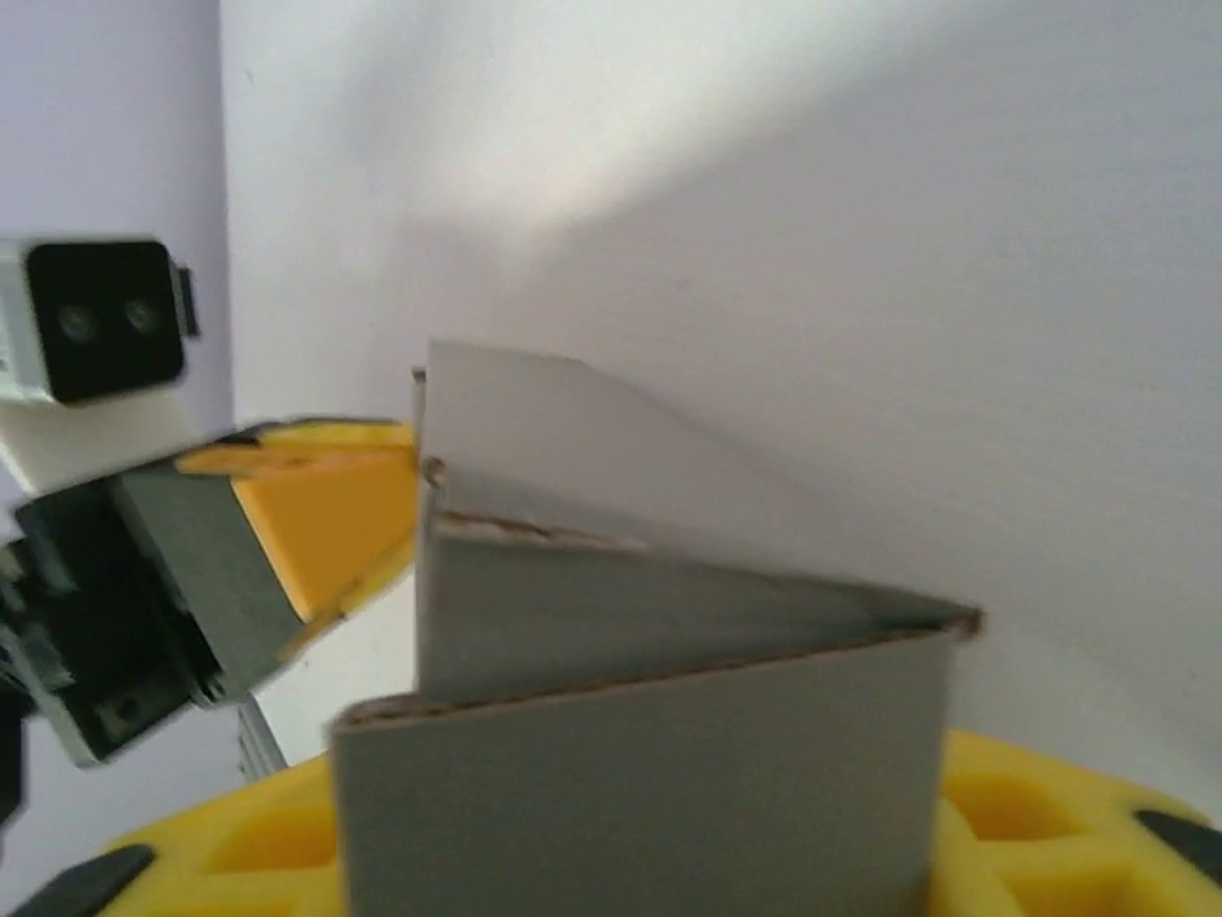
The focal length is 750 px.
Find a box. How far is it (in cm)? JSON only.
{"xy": [663, 717], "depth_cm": 5.5}
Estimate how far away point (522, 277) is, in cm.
20.6
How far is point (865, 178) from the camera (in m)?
0.119
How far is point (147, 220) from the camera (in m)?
0.527
